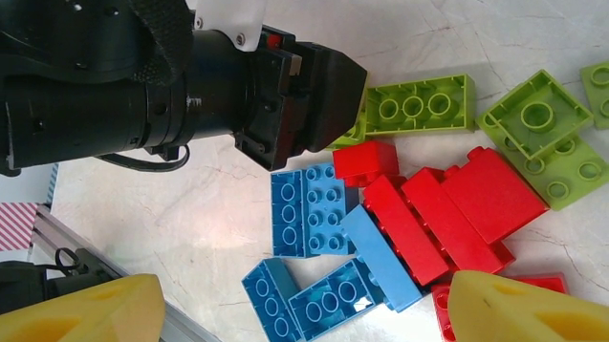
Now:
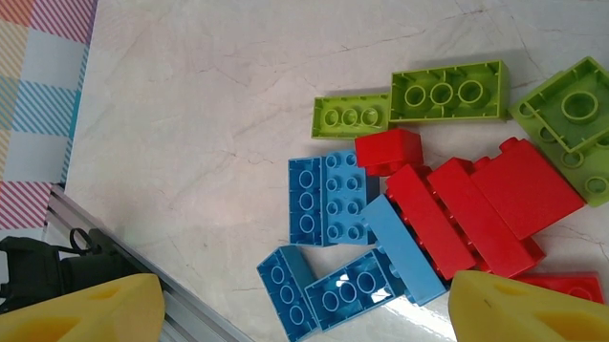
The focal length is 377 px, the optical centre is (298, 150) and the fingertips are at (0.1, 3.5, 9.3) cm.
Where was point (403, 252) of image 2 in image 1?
[382, 260]
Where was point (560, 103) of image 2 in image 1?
[519, 113]
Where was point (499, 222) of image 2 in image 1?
[469, 227]
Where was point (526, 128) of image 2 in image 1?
[492, 137]
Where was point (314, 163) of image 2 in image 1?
[295, 177]
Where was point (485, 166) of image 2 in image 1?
[454, 174]
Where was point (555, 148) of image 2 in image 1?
[519, 156]
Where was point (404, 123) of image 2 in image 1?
[380, 135]
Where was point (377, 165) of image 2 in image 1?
[354, 177]
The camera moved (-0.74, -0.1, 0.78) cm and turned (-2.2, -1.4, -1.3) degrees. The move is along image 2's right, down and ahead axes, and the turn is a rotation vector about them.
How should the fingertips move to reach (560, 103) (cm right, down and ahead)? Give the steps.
In image 1: (519, 113)
Lens distortion: small
With the camera's turn undone = (519, 113) rotated by (2.2, 1.4, 1.3) degrees = (534, 103)
Parallax in x = 534 - 560 = -26 px
Pixels from centre = 534 - 298 = 236 px
Depth = (focal length * move right - pixels from centre * move ahead) / parallax = (377 * (-0.74) - 236 * 0.78) / (-26) = (-278.98 - 184.08) / (-26) = -463.06 / (-26) = 17.8 cm
Right of the camera ≈ 12.5 cm
Down from the camera ≈ -2.3 cm
From the fingertips = (right, down, depth) - fingertips = (12.5, -2.3, 17.8) - (0.1, 3.5, 9.3) = (12.4, -5.8, 8.5) cm
Would closing now pinch that exact spot? no
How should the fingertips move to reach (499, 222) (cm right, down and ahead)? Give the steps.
In image 1: (469, 227)
Lens distortion: small
With the camera's turn undone = (469, 227) rotated by (2.2, 1.4, 1.3) degrees = (477, 217)
Parallax in x = 477 - 499 = -22 px
Pixels from centre = 477 - 298 = 179 px
Depth = (focal length * move right - pixels from centre * move ahead) / parallax = (377 * (-0.74) - 179 * 0.78) / (-22) = (-278.98 - 139.62) / (-22) = -418.6 / (-22) = 19.0 cm
Right of the camera = (x - centre x) * depth / focal length = (499 - 298) * 19.0 / 377 = 10.1 cm
Down from the camera = (y - centre y) * depth / focal length = (222 - 150) * 19.0 / 377 = 3.6 cm
From the fingertips = (right, down, depth) - fingertips = (10.1, 3.6, 19.0) - (0.1, 3.5, 9.3) = (10.0, 0.1, 9.7) cm
Would closing now pinch that exact spot? no
